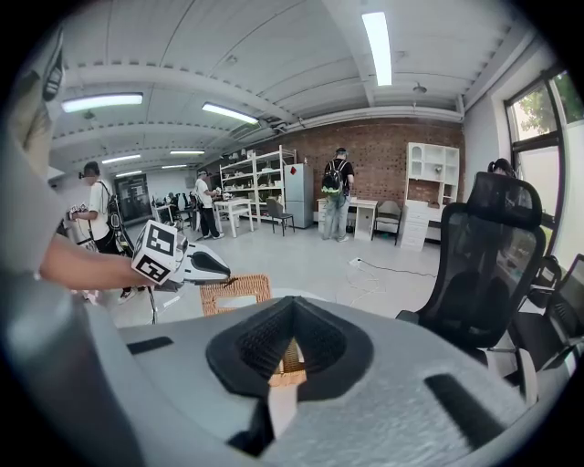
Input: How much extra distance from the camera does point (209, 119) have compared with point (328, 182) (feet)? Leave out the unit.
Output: 1.6
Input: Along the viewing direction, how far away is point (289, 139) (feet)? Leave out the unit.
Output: 11.3
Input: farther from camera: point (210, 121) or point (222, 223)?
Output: point (222, 223)
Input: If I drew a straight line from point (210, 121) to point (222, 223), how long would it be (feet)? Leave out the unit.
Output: 10.0
